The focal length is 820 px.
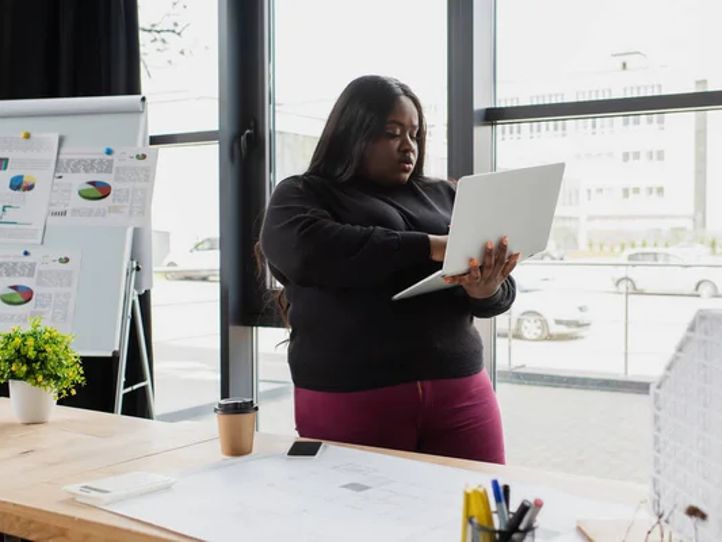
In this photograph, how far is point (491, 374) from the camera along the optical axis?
2.80m

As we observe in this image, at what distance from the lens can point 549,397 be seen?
2.77m

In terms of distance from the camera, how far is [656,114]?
252 centimetres

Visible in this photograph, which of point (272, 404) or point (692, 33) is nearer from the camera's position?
point (692, 33)

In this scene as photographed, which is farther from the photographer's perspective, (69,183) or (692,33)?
(69,183)

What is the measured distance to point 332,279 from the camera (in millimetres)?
1702

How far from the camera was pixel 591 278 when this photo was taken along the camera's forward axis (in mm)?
2655

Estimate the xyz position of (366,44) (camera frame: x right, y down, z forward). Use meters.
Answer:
(0.02, -0.85, 3.08)

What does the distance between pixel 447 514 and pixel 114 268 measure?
214cm

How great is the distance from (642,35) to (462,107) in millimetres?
606

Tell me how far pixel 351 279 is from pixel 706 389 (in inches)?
36.9

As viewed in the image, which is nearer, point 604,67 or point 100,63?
point 604,67

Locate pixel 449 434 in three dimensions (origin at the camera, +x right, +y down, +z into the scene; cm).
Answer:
(18, 33, 167)

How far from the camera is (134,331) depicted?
3.34 meters

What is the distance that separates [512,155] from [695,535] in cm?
203

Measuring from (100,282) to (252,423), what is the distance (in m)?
1.69

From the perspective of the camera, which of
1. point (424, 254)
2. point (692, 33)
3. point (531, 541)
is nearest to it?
point (531, 541)

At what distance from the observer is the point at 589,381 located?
270cm

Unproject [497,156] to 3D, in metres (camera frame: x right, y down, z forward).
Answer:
(0.47, -0.39, 2.80)

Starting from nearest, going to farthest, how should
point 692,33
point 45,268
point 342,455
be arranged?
point 342,455, point 692,33, point 45,268

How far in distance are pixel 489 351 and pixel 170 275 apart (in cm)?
147

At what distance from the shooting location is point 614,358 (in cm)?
266

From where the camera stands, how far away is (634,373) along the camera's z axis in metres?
2.63
